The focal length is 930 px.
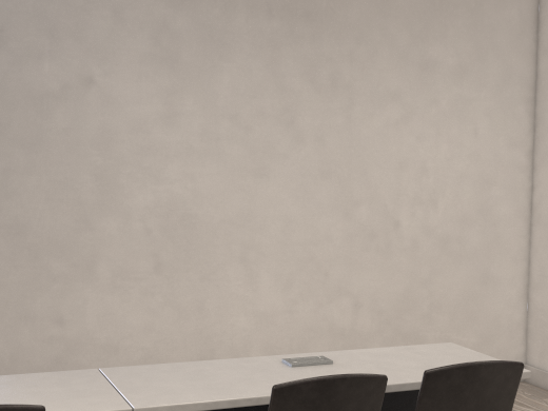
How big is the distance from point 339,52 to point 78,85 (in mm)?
1644

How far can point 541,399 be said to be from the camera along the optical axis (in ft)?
19.9

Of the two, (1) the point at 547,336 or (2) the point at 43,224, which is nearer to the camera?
(2) the point at 43,224

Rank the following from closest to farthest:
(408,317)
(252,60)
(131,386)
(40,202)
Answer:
(131,386), (40,202), (252,60), (408,317)

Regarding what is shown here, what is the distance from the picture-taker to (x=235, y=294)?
5802 mm

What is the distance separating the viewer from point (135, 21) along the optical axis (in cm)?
548

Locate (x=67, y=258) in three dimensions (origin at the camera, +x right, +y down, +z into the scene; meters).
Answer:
(-1.16, 0.30, 5.43)

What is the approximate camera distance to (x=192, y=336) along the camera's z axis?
572cm

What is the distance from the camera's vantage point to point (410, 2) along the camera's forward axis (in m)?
6.11

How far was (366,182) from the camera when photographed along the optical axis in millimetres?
6073

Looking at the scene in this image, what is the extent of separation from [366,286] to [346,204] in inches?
22.0

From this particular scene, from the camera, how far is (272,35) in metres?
5.78

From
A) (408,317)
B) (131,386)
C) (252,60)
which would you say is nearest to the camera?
(131,386)

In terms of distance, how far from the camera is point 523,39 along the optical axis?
645 cm

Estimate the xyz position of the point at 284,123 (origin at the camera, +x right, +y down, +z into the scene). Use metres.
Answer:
(0.07, -0.51, 5.84)

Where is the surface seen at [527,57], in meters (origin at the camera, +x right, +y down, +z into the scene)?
(1.79, -1.05, 6.47)

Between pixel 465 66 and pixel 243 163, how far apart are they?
1721mm

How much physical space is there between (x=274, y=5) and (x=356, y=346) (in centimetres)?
225

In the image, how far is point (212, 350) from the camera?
5.77 meters

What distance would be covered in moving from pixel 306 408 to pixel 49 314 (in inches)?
118

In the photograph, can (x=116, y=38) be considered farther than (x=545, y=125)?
No

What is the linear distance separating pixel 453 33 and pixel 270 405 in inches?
163

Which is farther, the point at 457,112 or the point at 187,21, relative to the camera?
the point at 457,112
